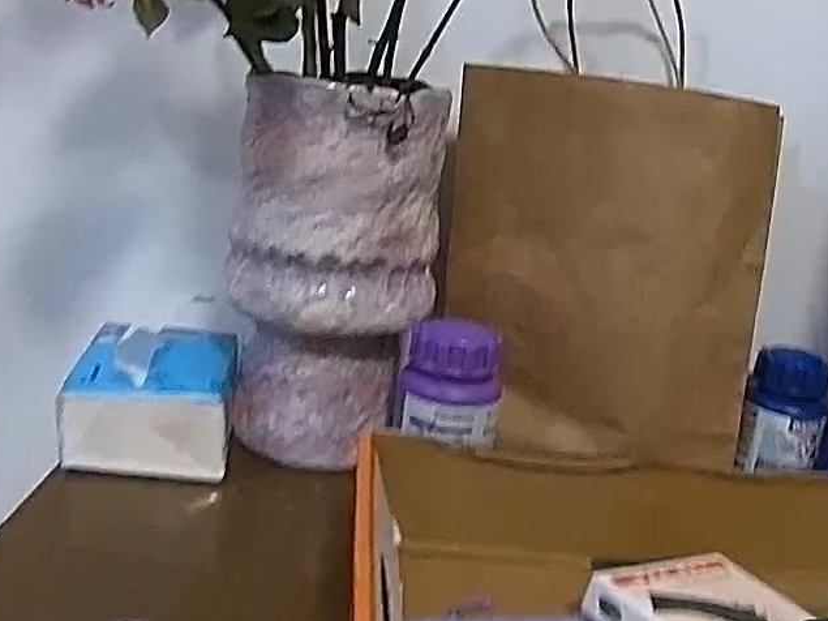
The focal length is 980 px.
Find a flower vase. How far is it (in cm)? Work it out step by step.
Position in the image: (334, 239)
Edge pixels: (225, 265), (434, 284)
Apparent span = √((434 - 225)² + (284 - 265)²) = 210 px
Physical span ≈ 12.7 cm
Distance = focal length × physical span / apparent span = 980 × 12.7 / 210 = 59.3 cm
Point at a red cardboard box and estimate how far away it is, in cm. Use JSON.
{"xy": [450, 529], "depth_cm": 52.2}
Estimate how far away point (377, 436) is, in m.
0.498
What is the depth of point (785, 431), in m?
0.637
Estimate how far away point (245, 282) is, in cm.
56.3
